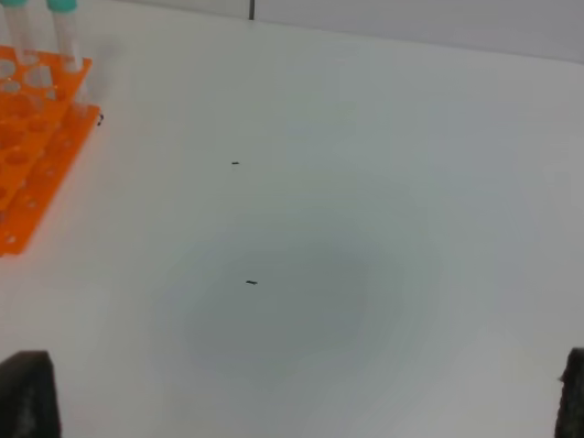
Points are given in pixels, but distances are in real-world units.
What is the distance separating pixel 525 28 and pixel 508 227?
0.260 m

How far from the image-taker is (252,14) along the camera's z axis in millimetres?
712

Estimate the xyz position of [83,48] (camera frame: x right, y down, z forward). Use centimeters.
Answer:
(-20.1, -16.4, 65.2)

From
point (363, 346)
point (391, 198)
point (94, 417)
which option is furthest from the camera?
point (391, 198)

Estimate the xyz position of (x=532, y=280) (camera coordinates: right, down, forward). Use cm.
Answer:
(17.8, 4.5, 50.1)

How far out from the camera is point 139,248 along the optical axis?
48.8 centimetres

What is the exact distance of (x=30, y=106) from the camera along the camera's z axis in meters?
0.516

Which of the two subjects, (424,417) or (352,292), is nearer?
(424,417)

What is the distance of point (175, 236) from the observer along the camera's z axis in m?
0.500

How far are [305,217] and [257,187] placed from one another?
49 mm

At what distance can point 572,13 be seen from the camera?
67.3 cm

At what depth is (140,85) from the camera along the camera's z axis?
0.620 m

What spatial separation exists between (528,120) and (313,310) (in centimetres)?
31.0

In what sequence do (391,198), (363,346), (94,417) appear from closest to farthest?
(94,417) → (363,346) → (391,198)

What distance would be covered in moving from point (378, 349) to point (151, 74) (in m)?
0.347

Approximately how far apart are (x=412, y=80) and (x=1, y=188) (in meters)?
0.395

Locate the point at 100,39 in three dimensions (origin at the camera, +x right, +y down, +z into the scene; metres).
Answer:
(-0.188, -0.177, 0.666)

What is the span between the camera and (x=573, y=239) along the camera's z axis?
53.4 centimetres

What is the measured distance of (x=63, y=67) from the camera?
0.547 metres

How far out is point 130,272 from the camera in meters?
0.473

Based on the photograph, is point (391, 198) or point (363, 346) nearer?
point (363, 346)

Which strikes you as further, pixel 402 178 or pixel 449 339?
pixel 402 178

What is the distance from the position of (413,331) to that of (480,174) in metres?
0.182
